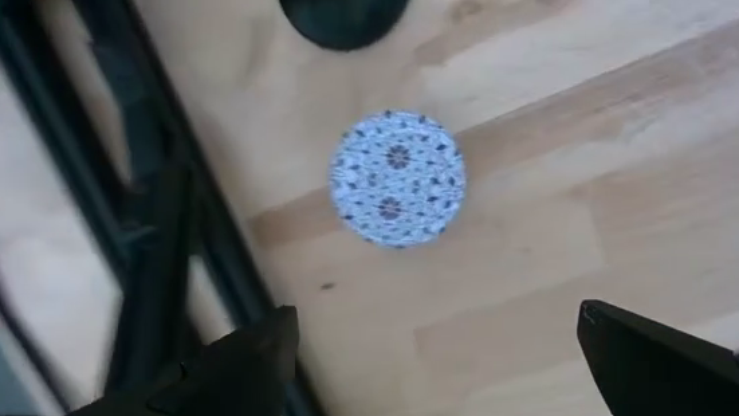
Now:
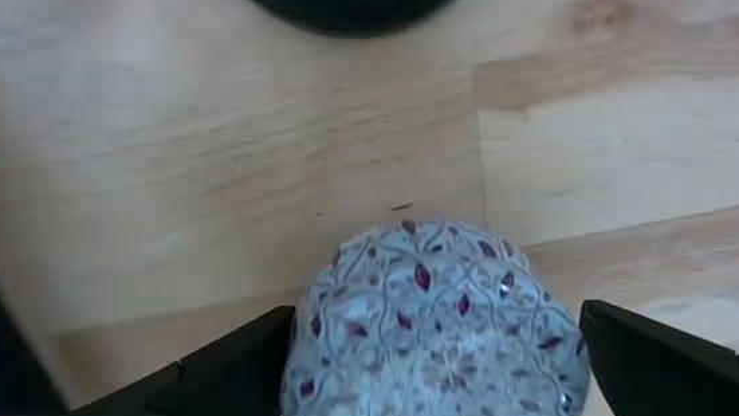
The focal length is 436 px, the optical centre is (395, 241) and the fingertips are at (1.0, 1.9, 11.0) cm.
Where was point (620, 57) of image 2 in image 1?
[483, 26]
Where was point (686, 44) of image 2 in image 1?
[513, 13]
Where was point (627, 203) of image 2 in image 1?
[511, 96]
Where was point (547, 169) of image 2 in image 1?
[463, 88]
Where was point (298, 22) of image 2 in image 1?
[335, 49]
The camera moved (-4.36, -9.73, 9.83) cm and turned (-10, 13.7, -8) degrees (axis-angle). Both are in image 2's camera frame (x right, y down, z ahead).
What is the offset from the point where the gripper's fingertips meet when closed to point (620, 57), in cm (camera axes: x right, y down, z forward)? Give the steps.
Match in image 1: (483, 26)
Lens distortion: small
Corrected for the turn = (483, 26) rotated by (10, -13.7, 8) degrees = (418, -62)
Shift in x = 418 − 620 = -202 px
Pixels from centre = 418 − 395 = 23 px
Depth = (focal length × move right − pixels from centre × move ahead) / shift = (436 × (-4.36) − 23 × 9.83) / (-202) = (-1900.96 − 226.09) / (-202) = -2127.05 / (-202) = 10.5 cm
Right of the camera = (x − centre x) × depth / focal length = (620 − 395) × 10.5 / 436 = 5.4 cm
Down from the camera = (y − centre y) × depth / focal length = (57 − 241) × 10.5 / 436 = -4.4 cm
From the fingertips = (right, down, depth) − fingertips = (5.4, -4.4, 10.5) − (1.0, 1.9, 11.0) = (4.4, -6.3, -0.5) cm
Would the fingertips close on that exact spot? no
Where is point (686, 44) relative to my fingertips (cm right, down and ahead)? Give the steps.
Match in image 1: (513, 13)
Lens distortion: small
Corrected for the turn = (513, 13) rotated by (10, -13.7, 8) degrees = (451, -67)
Shift in x = 451 − 686 = -235 px
Pixels from centre = 451 − 395 = 56 px
Depth = (focal length × move right − pixels from centre × move ahead) / shift = (436 × (-4.36) − 56 × 9.83) / (-235) = (-1900.96 − 550.48) / (-235) = -2451.44 / (-235) = 10.4 cm
Right of the camera = (x − centre x) × depth / focal length = (686 − 395) × 10.4 / 436 = 6.9 cm
Down from the camera = (y − centre y) × depth / focal length = (44 − 241) × 10.4 / 436 = -4.7 cm
From the fingertips = (right, down, depth) − fingertips = (6.9, -4.7, 10.4) − (1.0, 1.9, 11.0) = (5.9, -6.6, -0.6) cm
Would the fingertips close on that exact spot? no
